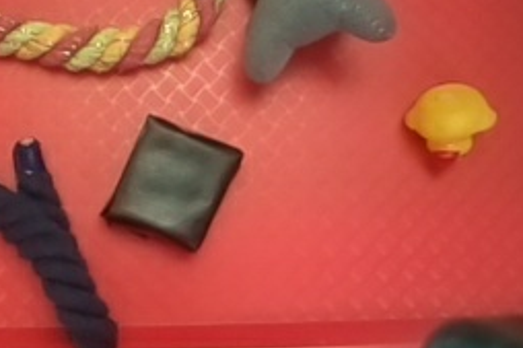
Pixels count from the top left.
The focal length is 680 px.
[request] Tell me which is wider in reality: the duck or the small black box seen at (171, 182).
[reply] the small black box
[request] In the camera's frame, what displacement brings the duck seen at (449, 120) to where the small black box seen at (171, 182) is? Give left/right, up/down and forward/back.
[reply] left: 4.8 inches, down: 1.1 inches, back: 0.0 inches
